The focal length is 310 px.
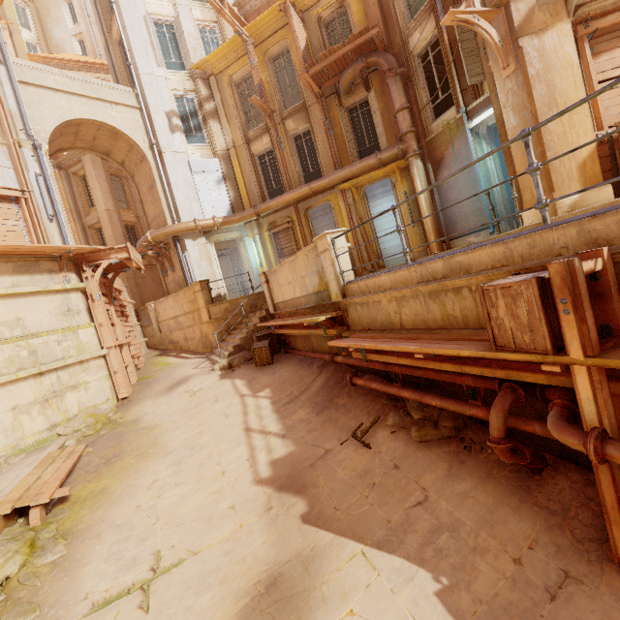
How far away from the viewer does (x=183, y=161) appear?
15.7 m

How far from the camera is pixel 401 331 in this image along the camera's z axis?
199 inches

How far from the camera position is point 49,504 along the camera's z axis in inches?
206

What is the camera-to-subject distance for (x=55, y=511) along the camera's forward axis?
529 centimetres

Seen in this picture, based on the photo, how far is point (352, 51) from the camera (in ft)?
41.0

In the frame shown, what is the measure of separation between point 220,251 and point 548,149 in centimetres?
1616

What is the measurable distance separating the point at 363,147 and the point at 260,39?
7414mm

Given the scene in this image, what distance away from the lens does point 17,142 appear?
10734 mm

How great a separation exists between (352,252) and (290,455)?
36.6 ft

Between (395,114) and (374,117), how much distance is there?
173 centimetres

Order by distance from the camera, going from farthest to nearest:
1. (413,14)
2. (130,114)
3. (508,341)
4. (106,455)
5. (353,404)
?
(130,114) → (413,14) → (106,455) → (353,404) → (508,341)

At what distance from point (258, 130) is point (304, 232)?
600 centimetres

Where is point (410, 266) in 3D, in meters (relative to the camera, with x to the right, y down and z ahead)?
(1.55, -0.67, 4.80)

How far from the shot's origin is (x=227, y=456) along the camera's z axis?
590cm

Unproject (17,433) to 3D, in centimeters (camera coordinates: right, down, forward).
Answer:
(-723, 306, 768)

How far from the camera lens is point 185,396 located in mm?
9219

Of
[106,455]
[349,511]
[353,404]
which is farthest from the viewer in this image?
[106,455]

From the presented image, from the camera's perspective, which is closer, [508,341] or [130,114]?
[508,341]

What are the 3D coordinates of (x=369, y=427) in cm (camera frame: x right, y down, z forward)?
(101, 200, 527)

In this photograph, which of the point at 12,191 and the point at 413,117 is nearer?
the point at 12,191

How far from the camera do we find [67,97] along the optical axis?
13.2 m

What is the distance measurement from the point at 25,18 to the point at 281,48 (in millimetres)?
35673

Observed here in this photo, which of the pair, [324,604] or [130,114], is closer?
[324,604]
